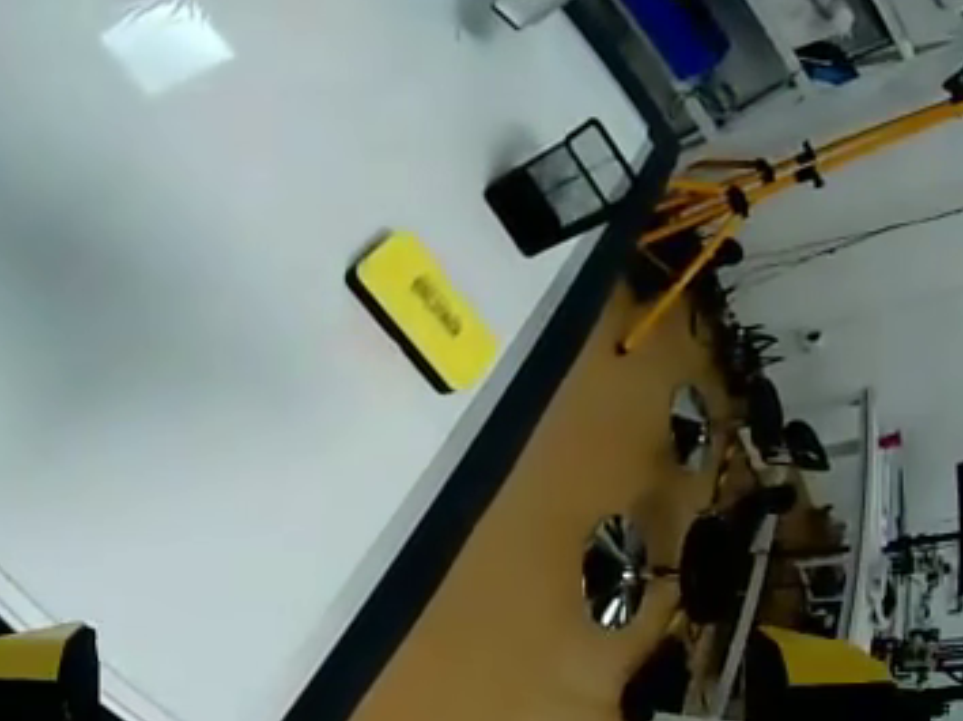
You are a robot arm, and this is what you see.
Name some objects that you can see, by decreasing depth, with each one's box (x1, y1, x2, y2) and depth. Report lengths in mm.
metal stool: [582, 484, 794, 631], 1445 mm
black mesh pen holder: [484, 120, 637, 256], 416 mm
yellow whiteboard eraser: [348, 231, 498, 392], 362 mm

